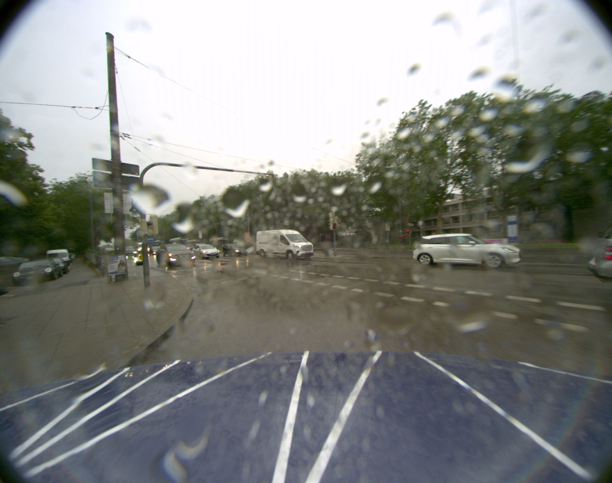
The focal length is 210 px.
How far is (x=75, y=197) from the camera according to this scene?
143 feet

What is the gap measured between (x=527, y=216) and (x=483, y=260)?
48889 millimetres

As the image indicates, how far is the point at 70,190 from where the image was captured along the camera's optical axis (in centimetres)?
4600

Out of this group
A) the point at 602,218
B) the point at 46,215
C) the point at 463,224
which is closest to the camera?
the point at 46,215

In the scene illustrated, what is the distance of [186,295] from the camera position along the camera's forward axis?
7.44 m

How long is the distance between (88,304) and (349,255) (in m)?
17.9

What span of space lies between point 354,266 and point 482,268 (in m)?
5.59

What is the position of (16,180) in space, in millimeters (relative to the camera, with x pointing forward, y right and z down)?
(20277, -27439, -5962)

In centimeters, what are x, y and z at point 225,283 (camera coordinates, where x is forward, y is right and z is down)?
(919, -349, 167)

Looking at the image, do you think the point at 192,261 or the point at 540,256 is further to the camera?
the point at 192,261

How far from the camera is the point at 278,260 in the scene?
56.6 ft

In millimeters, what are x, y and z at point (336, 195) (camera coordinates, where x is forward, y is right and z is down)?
(58567, 7907, -13178)

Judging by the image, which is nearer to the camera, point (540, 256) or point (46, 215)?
point (540, 256)

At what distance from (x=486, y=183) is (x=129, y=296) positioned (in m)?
40.9

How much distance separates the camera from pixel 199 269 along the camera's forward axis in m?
14.0

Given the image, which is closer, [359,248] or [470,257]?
[470,257]

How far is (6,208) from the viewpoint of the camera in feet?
64.9

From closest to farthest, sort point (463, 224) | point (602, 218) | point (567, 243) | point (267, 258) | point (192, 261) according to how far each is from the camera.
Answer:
point (567, 243), point (192, 261), point (267, 258), point (602, 218), point (463, 224)

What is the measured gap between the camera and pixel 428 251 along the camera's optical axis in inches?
395

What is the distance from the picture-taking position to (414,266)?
10.4 meters

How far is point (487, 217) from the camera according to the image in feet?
158

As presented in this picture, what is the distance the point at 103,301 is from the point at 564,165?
44.2m

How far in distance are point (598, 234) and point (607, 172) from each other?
38.1 metres
